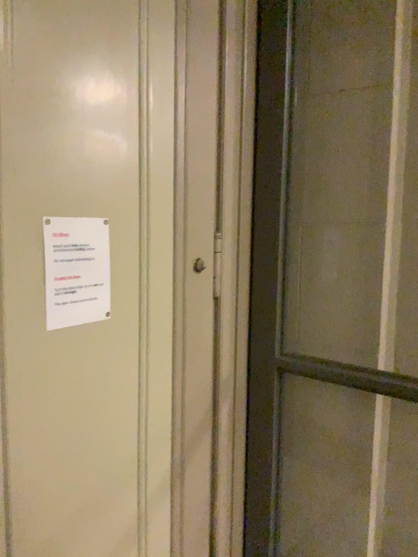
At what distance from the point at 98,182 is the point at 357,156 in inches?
41.1

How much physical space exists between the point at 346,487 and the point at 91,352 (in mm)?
1273

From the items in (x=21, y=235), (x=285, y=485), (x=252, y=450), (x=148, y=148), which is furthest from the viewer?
(x=285, y=485)

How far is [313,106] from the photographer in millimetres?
1866

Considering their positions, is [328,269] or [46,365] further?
[328,269]

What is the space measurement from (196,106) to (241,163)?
1.02 feet

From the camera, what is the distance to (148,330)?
146 centimetres

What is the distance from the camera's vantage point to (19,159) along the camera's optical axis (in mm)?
1106

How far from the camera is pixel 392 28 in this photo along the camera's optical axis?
1724mm

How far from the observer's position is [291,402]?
2.02 m

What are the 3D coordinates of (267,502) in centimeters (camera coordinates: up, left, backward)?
(-99, -26, -198)

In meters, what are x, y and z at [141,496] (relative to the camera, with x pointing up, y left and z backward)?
(-0.73, 0.22, -1.51)

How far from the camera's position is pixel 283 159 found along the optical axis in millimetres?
1735

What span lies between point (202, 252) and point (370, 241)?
67 centimetres

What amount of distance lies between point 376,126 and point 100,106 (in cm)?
107

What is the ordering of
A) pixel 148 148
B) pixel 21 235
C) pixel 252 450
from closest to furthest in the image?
pixel 21 235, pixel 148 148, pixel 252 450

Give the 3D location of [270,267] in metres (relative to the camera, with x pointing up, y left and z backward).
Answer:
(0.02, -0.24, -1.82)

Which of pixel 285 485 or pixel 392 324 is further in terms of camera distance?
pixel 285 485

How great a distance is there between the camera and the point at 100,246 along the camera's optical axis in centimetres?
131

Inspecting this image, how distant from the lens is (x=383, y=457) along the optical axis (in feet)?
6.40

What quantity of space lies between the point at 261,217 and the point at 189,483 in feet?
3.39

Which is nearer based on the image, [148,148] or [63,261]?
[63,261]

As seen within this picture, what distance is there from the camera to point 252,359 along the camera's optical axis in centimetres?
188
